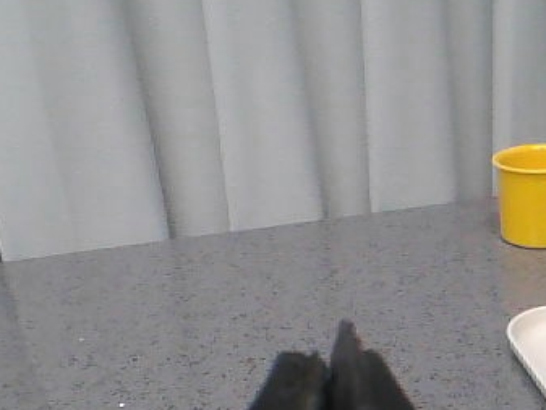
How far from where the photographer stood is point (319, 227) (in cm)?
75.1

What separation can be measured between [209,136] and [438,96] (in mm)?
218

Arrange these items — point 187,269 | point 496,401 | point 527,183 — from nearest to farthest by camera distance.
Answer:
point 496,401 → point 527,183 → point 187,269

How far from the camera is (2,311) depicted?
64.9 centimetres

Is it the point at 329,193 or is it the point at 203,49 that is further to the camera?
the point at 329,193

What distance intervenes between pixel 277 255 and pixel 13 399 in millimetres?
260

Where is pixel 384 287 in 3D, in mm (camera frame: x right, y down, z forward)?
(85, 63, 601)

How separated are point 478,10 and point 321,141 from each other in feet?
0.623

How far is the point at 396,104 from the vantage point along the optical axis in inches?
29.04

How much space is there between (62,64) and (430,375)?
0.423 m

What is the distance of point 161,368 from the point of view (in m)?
0.525

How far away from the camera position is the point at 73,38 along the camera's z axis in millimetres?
698

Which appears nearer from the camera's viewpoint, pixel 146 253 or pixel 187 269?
pixel 187 269

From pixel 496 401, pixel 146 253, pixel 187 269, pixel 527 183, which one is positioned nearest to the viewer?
pixel 496 401

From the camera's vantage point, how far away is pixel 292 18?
715 mm

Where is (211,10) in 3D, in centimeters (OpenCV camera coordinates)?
(-5.3, -16.8, 69.9)

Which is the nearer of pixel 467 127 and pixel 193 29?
pixel 193 29

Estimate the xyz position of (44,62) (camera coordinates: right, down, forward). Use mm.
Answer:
(-194, -121, 703)

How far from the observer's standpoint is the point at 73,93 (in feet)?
2.335

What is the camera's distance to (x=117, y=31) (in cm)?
70.4

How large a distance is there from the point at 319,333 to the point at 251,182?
0.243 meters

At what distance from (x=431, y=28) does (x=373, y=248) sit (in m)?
0.211

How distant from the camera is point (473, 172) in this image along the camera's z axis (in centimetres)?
77.9
